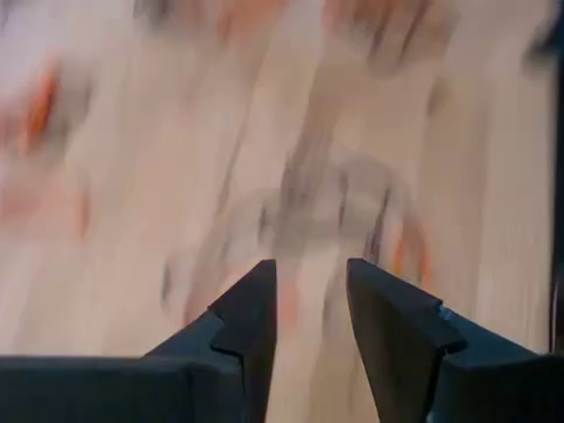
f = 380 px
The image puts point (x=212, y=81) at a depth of 32.7 cm.
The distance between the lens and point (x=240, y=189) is 28.8 cm.
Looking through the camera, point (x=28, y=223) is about 28.8 cm away.
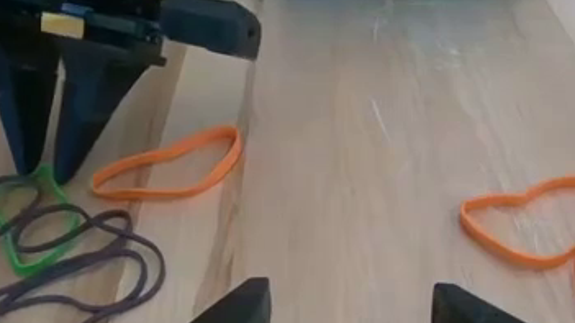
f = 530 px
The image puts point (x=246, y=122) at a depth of 29.0 cm.
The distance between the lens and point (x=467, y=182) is 23.9 cm.
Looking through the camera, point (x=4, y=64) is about 25.0 cm away.
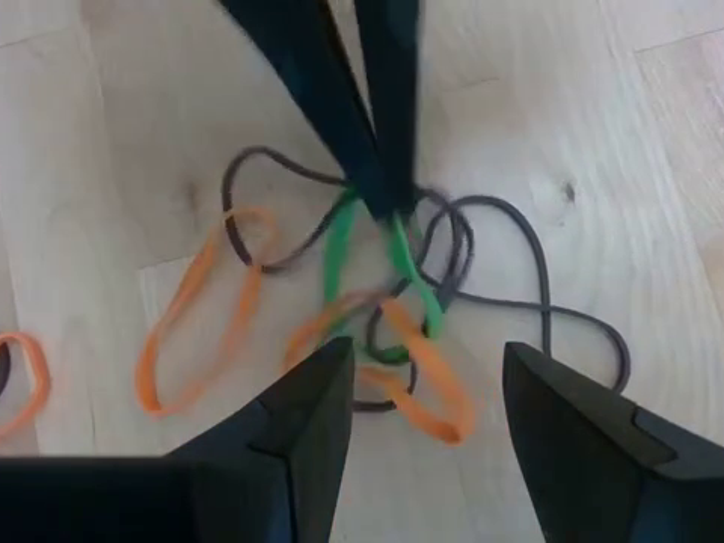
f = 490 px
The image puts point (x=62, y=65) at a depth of 18.8 cm.
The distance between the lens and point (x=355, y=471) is 16.0 cm.
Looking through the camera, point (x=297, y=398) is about 7.5 cm away.
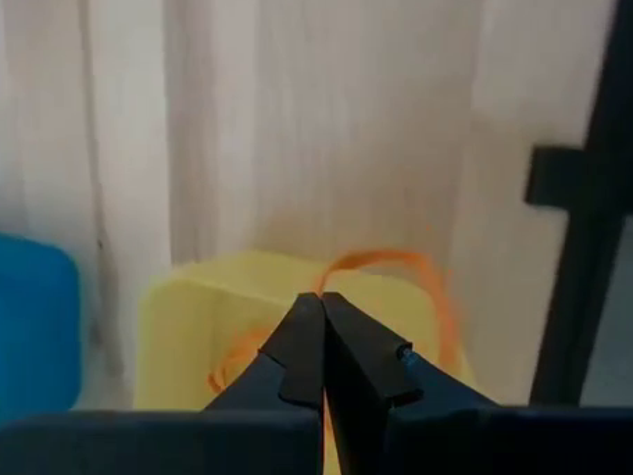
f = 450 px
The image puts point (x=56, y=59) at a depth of 22.8 cm.
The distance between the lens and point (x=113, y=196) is 24.2 cm.
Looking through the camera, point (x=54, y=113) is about 23.6 cm away.
